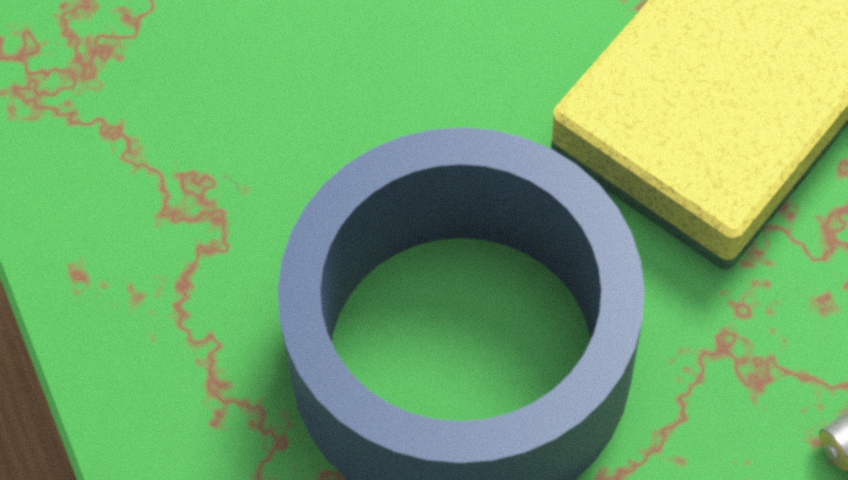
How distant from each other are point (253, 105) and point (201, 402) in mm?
98

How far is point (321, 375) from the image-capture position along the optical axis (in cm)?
60.1

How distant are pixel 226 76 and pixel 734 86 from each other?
0.510 ft

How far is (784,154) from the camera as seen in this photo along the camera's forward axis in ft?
2.14

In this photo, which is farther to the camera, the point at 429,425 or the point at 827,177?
the point at 827,177

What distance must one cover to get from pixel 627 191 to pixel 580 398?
0.09 m

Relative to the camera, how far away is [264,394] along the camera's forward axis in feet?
2.14

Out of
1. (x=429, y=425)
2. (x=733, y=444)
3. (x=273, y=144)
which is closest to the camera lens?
(x=429, y=425)

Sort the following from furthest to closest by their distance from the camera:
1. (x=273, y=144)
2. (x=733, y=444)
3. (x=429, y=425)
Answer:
(x=273, y=144)
(x=733, y=444)
(x=429, y=425)

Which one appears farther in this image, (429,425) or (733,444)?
(733,444)

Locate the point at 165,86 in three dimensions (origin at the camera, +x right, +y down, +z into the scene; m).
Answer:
(-0.079, -0.047, 0.695)

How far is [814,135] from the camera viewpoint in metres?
0.66

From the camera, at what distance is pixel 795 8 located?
0.67 meters

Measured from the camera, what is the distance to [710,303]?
0.66 metres

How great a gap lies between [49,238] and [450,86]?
13.0cm

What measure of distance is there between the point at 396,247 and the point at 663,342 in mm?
83

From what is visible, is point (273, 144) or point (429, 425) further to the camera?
point (273, 144)

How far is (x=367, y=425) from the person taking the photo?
0.59 m

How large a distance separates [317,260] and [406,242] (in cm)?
5.5

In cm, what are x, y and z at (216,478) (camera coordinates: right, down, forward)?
(-5.9, 6.8, 64.0)

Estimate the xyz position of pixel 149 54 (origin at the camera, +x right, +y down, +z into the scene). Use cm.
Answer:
(-8.5, -5.7, 70.0)

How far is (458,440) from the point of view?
593 mm

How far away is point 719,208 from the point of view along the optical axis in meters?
0.65
